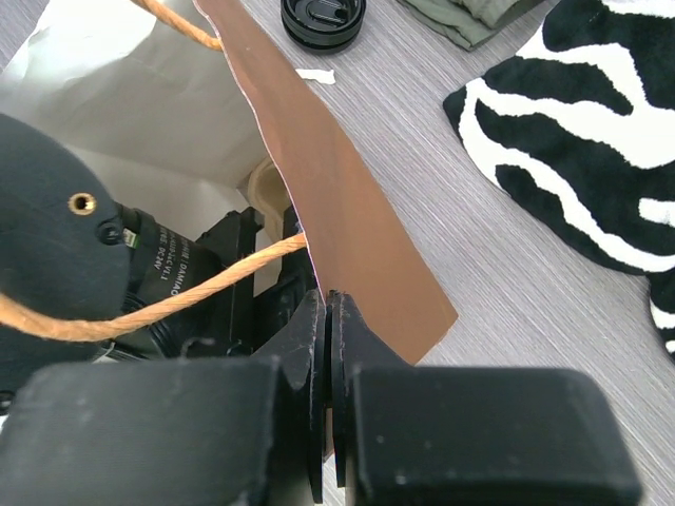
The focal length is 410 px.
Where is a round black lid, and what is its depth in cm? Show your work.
Pixel: (322, 25)
Opposite edges: (285, 26), (360, 26)
Span in pixels = 360 − 285 = 75 px
Actual span ≈ 7.9 cm
Distance = focal length × actual span / span in pixels = 410 × 7.9 / 75 = 43.2 cm
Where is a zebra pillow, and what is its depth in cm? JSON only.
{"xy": [567, 125], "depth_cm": 37.2}
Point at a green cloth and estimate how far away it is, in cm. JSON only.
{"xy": [467, 21], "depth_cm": 45.3}
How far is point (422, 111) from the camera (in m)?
0.45
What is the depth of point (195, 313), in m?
0.16
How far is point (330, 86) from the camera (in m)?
0.45
